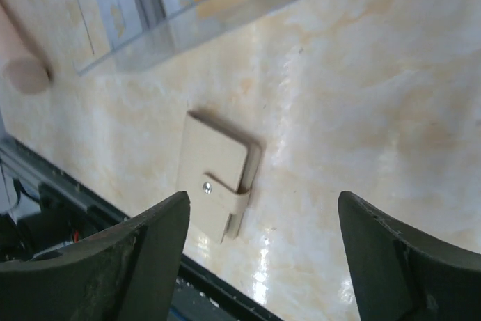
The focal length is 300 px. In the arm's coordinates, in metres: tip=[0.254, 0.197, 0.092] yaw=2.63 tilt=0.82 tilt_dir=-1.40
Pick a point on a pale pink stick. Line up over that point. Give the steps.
Pale pink stick: at (22, 66)
Spot straight below the gripper: (329, 159)
Gap right in the picture ≈ -0.419 m
Gap up in the picture ≈ 0.068 m
Picture right, in the arm's axes = (cos(yaw), sin(yaw)) = (cos(2.63), sin(2.63)) = (-0.872, 0.490)
Picture up, in the arm's axes = (-sin(yaw), cos(yaw)) = (-0.490, -0.872)
Move = gap right · picture right + gap up · picture up = -0.419 · (-0.872, 0.490) + 0.068 · (-0.490, -0.872) = (0.332, -0.265) m
New position = tip + move = (0.254, 0.197) + (0.332, -0.265) = (0.586, -0.068) m
Distance to move = √(0.332² + (-0.265)²) = 0.425 m
Already lined up (within 0.02 m)? 0.425 ≥ 0.02, so no
